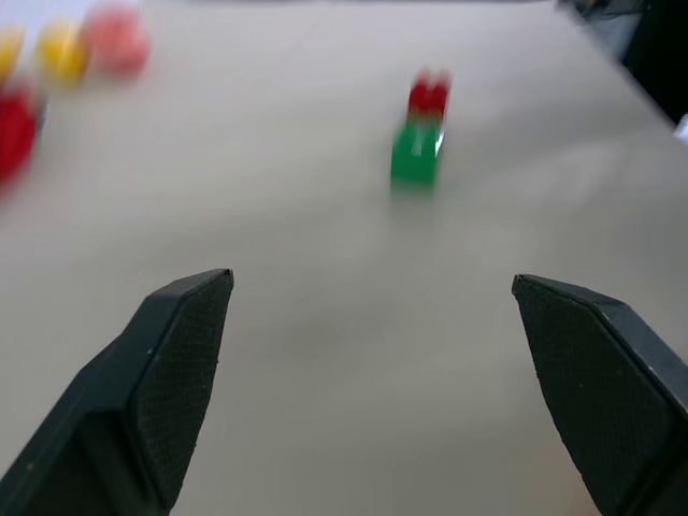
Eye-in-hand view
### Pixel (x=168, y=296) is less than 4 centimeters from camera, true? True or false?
false

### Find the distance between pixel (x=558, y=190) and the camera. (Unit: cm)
~26.9 centimeters

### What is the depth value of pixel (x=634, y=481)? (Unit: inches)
~2.4 inches

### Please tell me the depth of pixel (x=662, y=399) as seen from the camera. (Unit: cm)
~5.8 centimeters

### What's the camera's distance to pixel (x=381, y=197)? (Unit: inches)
~10.7 inches

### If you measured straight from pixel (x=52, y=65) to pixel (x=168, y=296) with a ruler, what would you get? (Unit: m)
~0.401 meters

